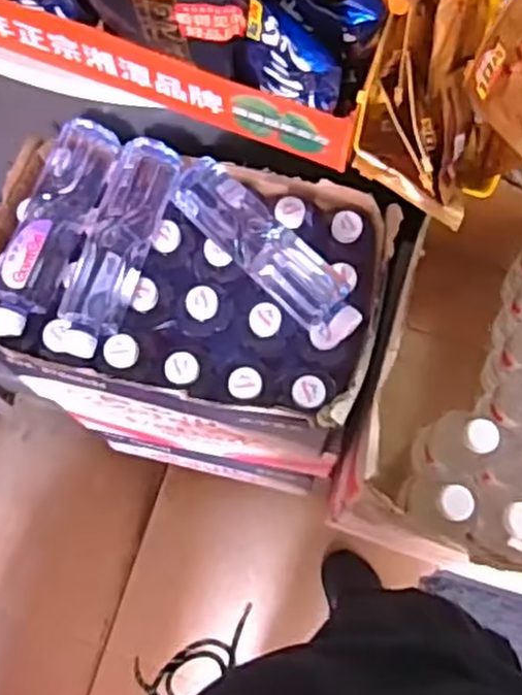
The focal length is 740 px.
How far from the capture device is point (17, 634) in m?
1.45

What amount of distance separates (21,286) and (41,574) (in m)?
0.94

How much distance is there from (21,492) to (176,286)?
0.91 meters

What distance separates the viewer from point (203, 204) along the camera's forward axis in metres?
0.75

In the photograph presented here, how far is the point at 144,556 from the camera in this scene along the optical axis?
148.8 cm

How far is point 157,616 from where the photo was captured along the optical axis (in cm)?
144.8

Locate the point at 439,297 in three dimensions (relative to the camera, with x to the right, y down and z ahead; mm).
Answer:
(232, -68, 957)

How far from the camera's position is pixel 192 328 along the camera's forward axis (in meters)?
0.78

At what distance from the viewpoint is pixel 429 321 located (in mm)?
959

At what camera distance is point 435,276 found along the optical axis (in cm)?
95.2

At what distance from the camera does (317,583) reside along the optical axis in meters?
1.47

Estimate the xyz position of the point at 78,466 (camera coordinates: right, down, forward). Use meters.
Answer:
(-0.366, 0.232, 1.540)

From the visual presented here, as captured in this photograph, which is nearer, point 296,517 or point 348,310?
point 348,310

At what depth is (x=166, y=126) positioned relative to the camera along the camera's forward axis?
0.79m

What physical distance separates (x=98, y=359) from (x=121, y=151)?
8.72 inches

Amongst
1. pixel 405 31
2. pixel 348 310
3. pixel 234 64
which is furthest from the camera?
pixel 348 310

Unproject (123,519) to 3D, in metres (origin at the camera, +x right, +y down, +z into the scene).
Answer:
(-0.269, 0.328, 1.509)

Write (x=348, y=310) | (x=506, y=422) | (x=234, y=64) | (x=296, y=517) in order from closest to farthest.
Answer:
(x=234, y=64) → (x=348, y=310) → (x=506, y=422) → (x=296, y=517)

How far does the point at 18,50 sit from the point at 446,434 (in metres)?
0.60

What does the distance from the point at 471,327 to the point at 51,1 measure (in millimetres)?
638

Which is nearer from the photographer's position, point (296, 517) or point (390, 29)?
point (390, 29)

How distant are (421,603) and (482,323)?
15.68 inches

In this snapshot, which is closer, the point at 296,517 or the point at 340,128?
the point at 340,128
